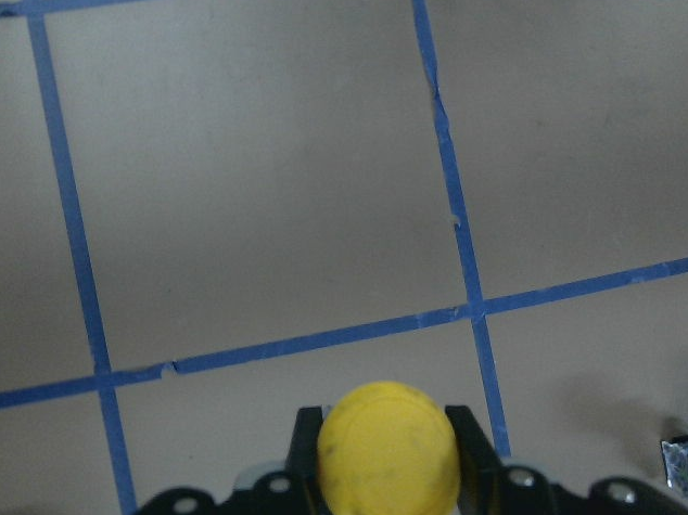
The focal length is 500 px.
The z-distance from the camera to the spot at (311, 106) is 327mm.
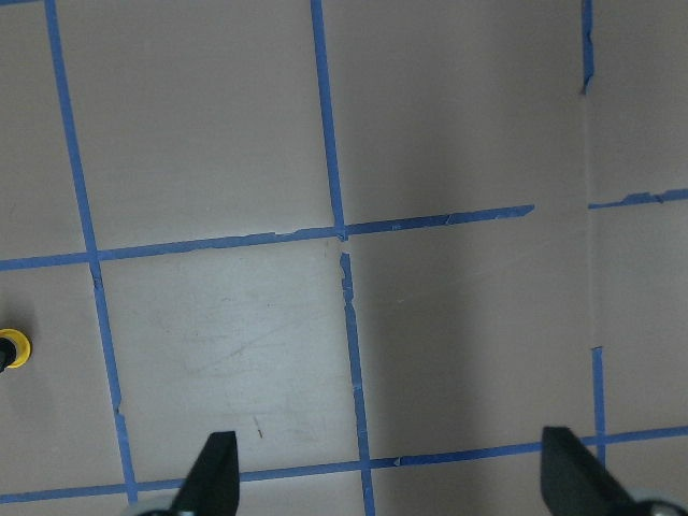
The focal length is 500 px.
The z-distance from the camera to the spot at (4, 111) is 461mm.
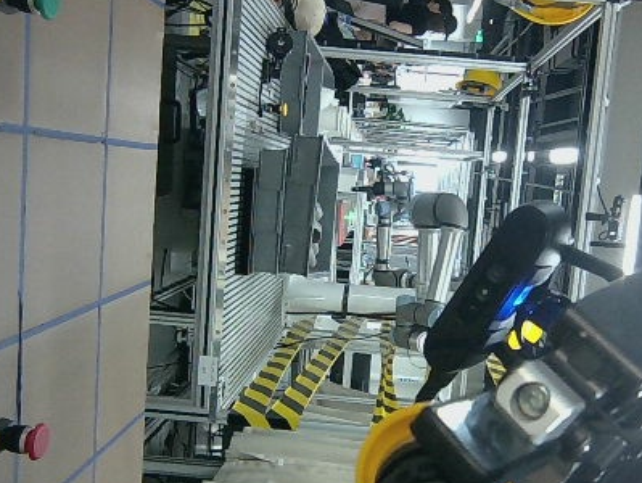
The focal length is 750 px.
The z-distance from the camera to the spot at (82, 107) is 1021mm.
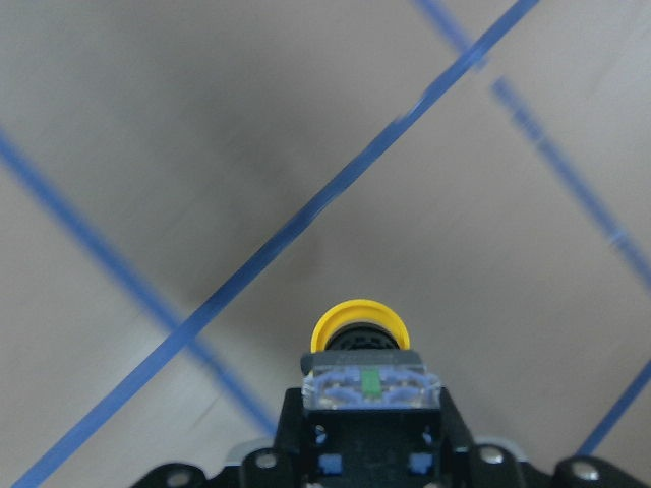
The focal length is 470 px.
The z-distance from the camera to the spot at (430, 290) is 297mm.
